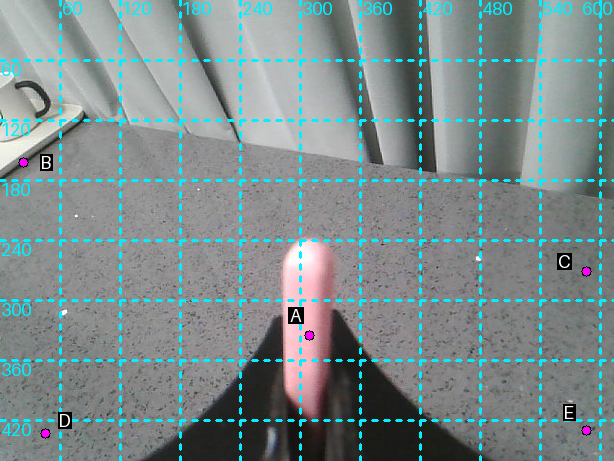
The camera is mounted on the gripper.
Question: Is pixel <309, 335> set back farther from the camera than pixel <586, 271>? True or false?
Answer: false

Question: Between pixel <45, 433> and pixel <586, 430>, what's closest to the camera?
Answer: pixel <586, 430>

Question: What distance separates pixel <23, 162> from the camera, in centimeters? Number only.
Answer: 75.3

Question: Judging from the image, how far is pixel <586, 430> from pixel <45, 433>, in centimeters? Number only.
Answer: 38.7

